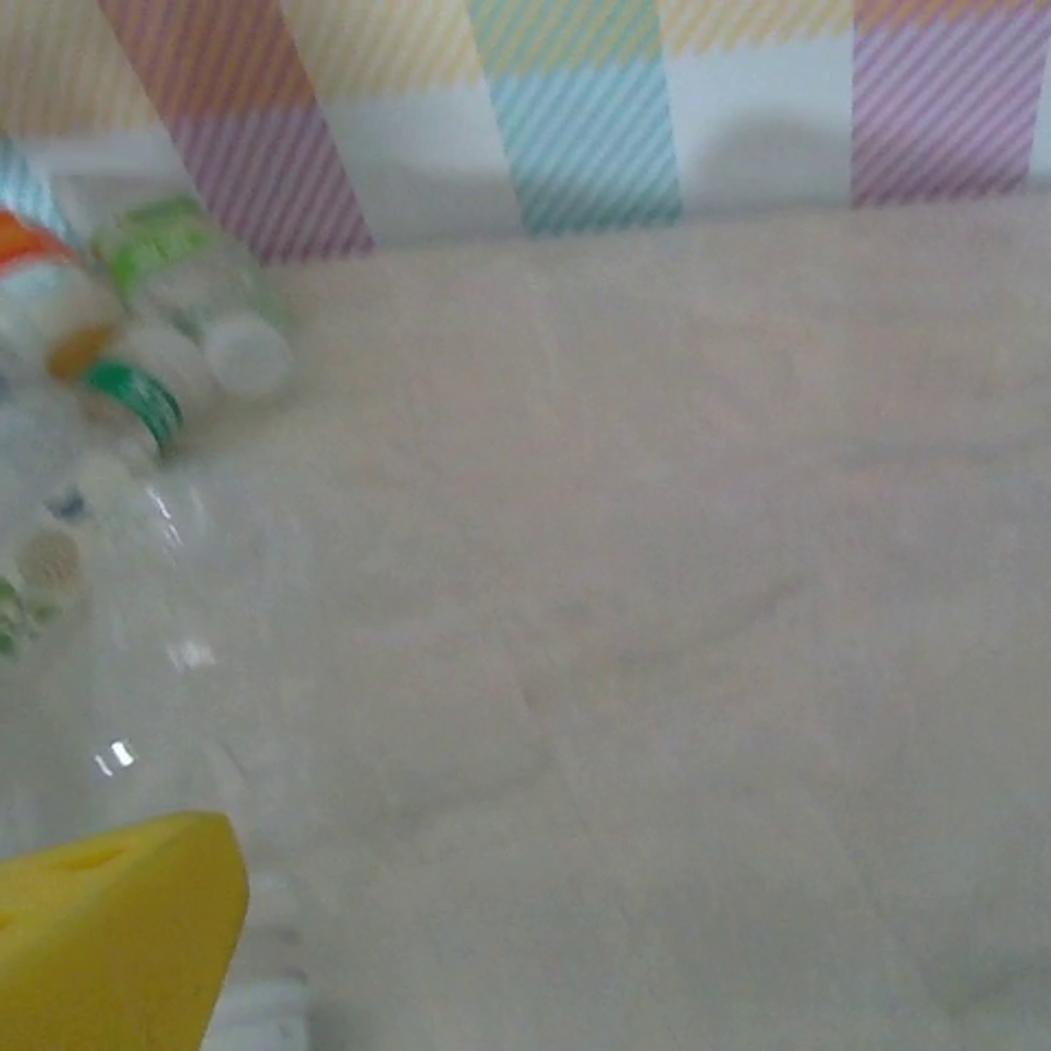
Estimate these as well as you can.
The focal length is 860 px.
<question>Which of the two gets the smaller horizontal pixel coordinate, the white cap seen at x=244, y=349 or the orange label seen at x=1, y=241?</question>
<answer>the orange label</answer>
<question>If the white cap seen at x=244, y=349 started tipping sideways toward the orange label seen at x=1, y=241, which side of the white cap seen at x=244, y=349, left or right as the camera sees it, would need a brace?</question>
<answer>left</answer>
